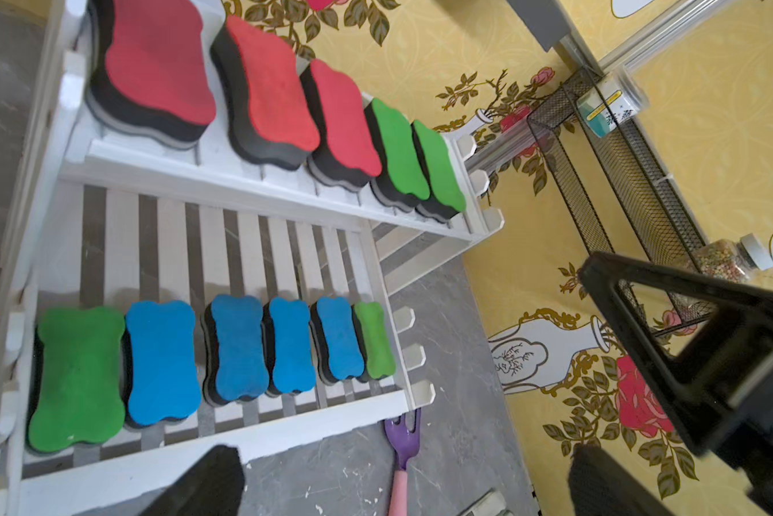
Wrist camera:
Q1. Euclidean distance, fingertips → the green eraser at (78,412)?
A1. 0.20 m

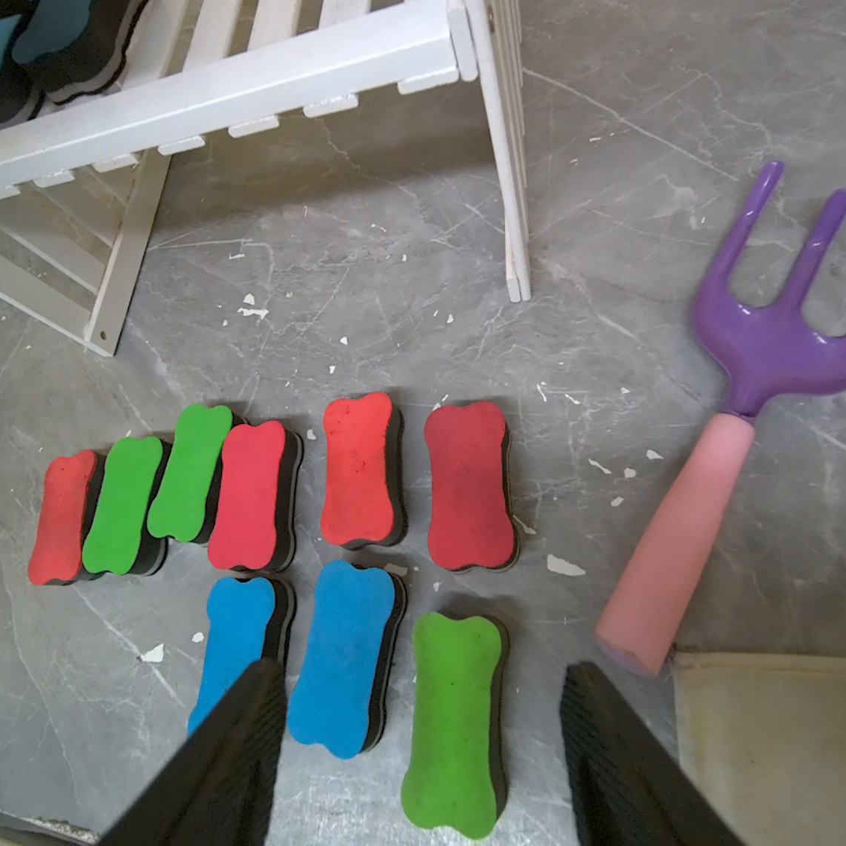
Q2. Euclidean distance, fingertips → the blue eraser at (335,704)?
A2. 0.14 m

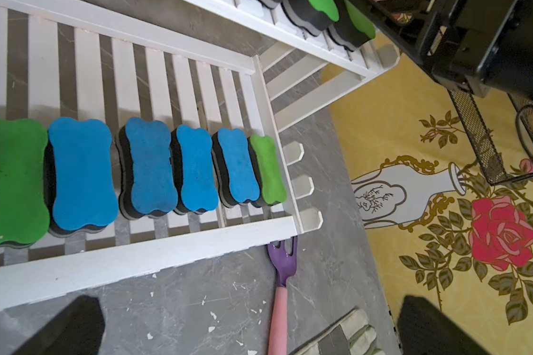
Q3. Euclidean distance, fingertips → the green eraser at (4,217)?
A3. 0.15 m

